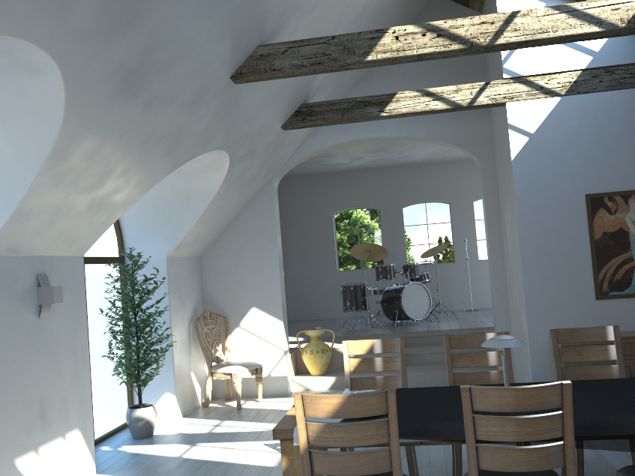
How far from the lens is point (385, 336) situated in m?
9.83

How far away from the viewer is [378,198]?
13.4 meters

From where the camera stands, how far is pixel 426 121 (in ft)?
26.8

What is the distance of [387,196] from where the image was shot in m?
13.4

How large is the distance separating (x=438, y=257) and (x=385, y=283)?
1.16m

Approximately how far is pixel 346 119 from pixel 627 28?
2.97m

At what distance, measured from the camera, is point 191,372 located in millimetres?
7850

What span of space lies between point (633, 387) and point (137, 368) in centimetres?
453

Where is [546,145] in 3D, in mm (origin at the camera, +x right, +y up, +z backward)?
(2303, 934, -6711)

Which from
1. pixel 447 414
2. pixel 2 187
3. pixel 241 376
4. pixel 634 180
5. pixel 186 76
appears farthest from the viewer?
pixel 241 376

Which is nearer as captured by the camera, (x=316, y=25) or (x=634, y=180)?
(x=316, y=25)

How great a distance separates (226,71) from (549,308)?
393 cm

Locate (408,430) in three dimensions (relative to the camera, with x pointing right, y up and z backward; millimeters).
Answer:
(456, -970, -3369)

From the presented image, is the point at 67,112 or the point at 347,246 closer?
the point at 67,112

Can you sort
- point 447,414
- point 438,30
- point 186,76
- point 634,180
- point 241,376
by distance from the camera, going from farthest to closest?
point 241,376, point 634,180, point 438,30, point 186,76, point 447,414

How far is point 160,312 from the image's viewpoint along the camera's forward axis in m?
6.72

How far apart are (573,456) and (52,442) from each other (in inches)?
144

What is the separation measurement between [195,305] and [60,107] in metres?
4.71

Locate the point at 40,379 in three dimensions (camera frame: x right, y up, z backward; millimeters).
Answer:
(-1997, -1020, -4761)

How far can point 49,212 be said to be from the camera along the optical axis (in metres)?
4.51

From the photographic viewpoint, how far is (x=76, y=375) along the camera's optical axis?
5.27m

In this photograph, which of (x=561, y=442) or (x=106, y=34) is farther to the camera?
(x=106, y=34)

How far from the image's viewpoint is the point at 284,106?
22.1ft
